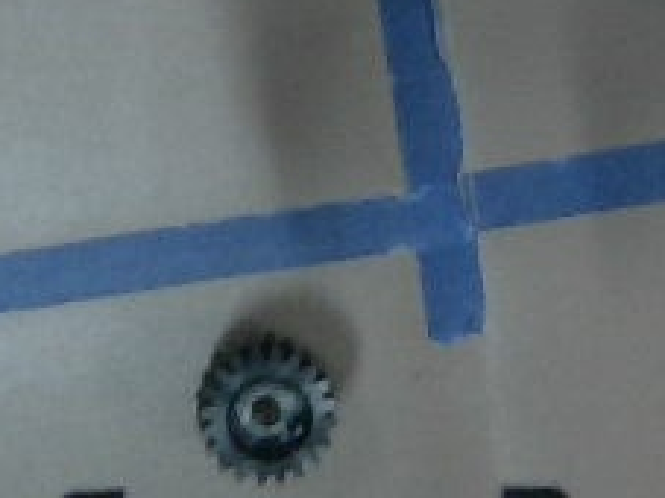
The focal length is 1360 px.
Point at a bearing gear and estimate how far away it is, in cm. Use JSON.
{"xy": [268, 394], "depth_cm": 22.1}
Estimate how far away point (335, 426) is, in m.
0.226
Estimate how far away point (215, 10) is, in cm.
21.1
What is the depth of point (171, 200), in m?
0.218
